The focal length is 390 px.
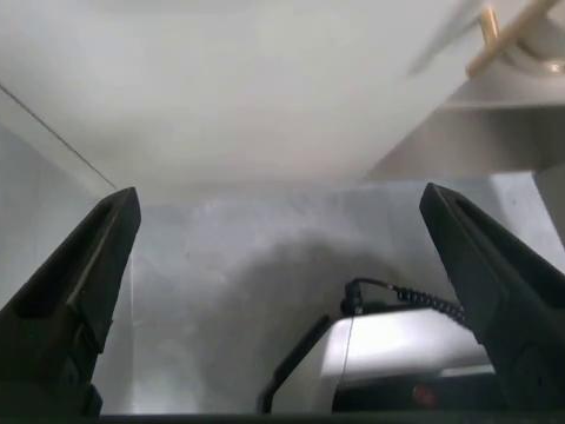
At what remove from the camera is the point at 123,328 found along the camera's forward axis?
69.1cm

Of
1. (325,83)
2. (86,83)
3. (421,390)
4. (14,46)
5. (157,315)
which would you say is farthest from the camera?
(157,315)

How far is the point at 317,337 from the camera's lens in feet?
1.857

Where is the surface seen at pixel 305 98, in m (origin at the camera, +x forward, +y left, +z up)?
(0.337, -0.019, 0.098)

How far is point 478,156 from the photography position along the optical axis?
2.487 ft

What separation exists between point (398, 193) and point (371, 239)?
12.0 centimetres

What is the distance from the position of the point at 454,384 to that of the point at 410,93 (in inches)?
16.99

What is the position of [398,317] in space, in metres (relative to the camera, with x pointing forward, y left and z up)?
(0.564, -0.165, -0.151)

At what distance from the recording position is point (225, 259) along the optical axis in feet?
2.562

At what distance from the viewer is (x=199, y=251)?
0.776m

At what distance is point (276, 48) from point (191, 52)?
5.7 centimetres

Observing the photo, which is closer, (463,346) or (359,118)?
(359,118)

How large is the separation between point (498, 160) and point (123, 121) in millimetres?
698

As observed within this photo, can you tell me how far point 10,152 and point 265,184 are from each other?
0.333m

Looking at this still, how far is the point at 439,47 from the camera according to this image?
0.957 ft

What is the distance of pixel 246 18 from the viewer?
0.751 ft

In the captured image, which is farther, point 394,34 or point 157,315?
point 157,315

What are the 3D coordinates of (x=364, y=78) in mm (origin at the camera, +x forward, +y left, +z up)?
(319, -65, 108)

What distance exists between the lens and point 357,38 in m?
0.264

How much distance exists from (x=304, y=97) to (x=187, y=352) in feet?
1.930

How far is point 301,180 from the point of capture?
600 mm

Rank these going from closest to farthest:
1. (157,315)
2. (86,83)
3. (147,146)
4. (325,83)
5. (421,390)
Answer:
(86,83) < (325,83) < (147,146) < (421,390) < (157,315)

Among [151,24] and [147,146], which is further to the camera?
[147,146]
